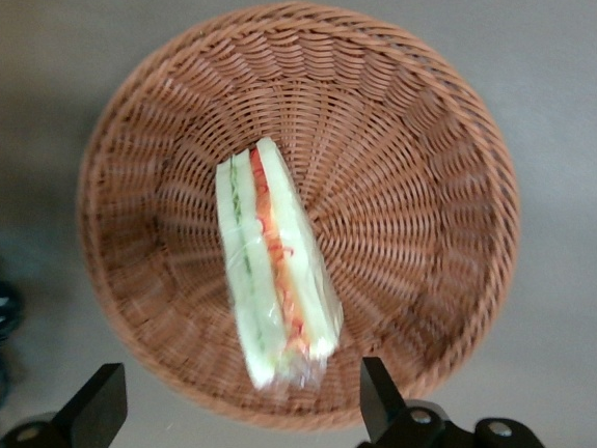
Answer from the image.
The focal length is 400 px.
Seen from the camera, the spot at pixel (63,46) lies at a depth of 29.8 centimeters.
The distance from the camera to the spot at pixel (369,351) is 31.6 centimeters.
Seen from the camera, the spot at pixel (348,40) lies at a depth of 24.1 centimeters.
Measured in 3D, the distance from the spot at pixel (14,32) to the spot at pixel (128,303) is 21.7 centimeters.
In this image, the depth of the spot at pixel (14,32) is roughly 29.8 centimeters.
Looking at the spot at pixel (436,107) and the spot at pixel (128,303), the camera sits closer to the spot at pixel (436,107).
